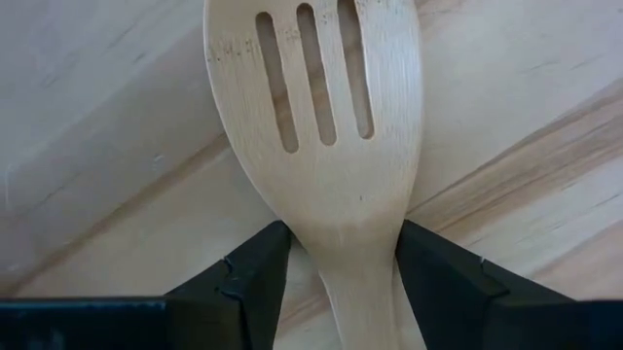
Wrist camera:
Getting the TCP in line with the wooden slotted spatula at (321,127) takes 0.8 cm to the left and 3.8 cm up.
The wooden slotted spatula at (321,127) appears at a camera distance of 9.1 cm.
